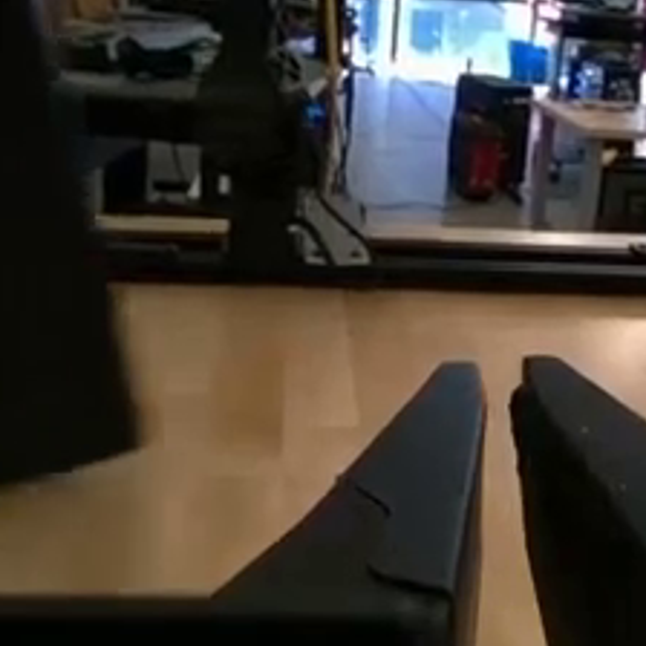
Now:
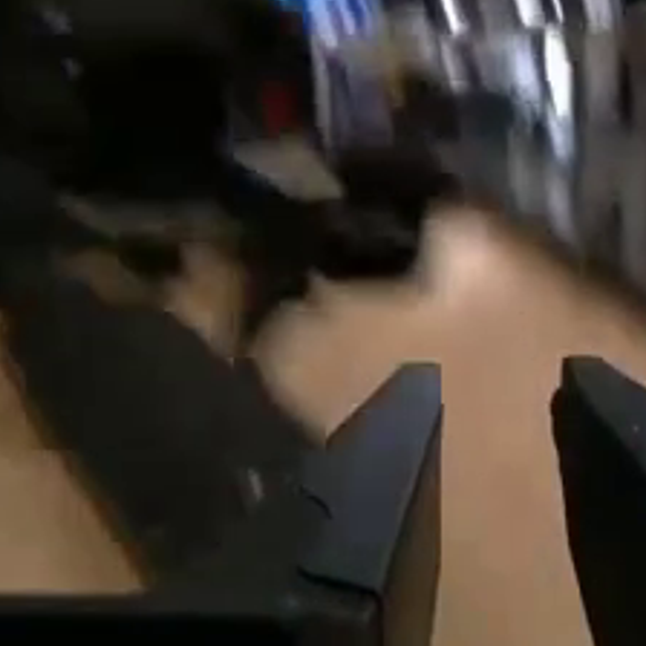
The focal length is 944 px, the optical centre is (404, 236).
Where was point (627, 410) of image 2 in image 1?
on the gripper
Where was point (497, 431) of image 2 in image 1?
out of view
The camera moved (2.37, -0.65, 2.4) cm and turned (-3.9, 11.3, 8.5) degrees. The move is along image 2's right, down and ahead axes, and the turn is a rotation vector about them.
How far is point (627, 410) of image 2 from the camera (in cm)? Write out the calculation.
In image 1: it moves with the camera, so can't triangulate
Depth by eye ≈ 8.9 cm
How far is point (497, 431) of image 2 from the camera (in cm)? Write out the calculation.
In image 1: out of view, so can't triangulate
Depth by eye ≈ 46.9 cm
